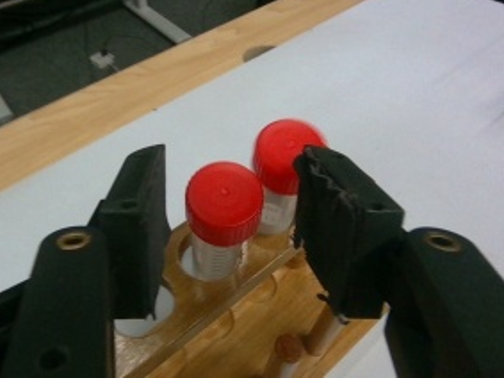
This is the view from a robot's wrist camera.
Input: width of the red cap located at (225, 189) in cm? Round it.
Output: 2
